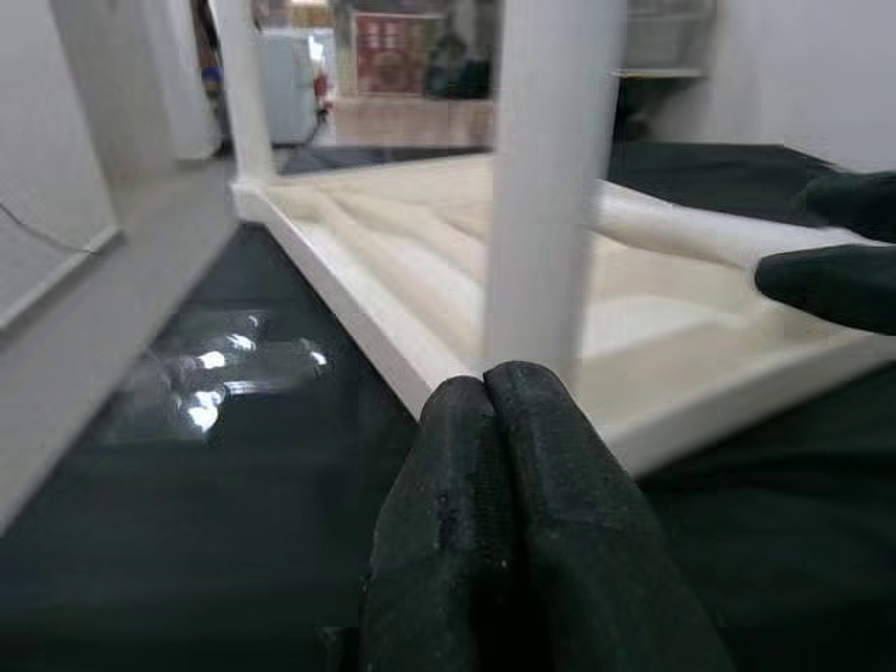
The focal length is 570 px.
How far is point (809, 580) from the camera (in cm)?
19.8
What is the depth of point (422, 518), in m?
0.062
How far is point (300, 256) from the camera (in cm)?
40.1
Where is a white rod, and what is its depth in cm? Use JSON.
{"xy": [562, 55], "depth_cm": 15.3}
